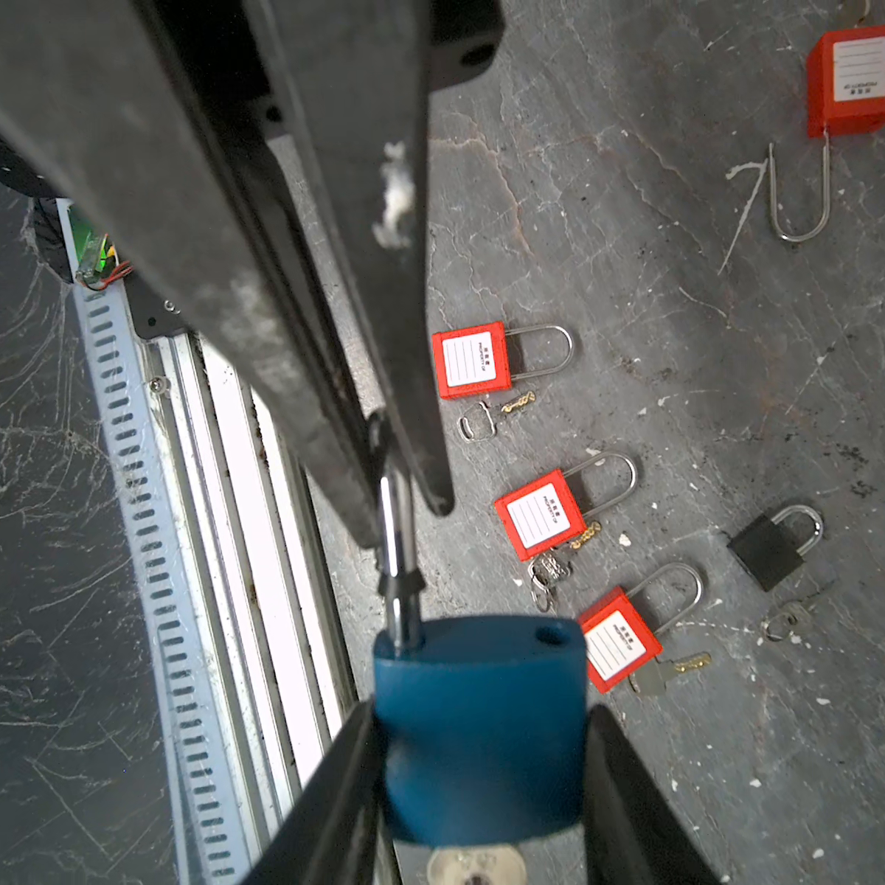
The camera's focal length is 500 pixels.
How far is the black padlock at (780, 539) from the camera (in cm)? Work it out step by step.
Actual span ≈ 3.4 cm
Edges: (762, 516), (800, 564)
Span in pixels = √((800 - 762)² + (564 - 516)²) = 61 px
Depth = focal length × actual span / span in pixels = 500 × 3.4 / 61 = 27.9 cm
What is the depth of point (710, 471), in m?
0.30
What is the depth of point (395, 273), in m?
0.07
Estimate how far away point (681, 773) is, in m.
0.31
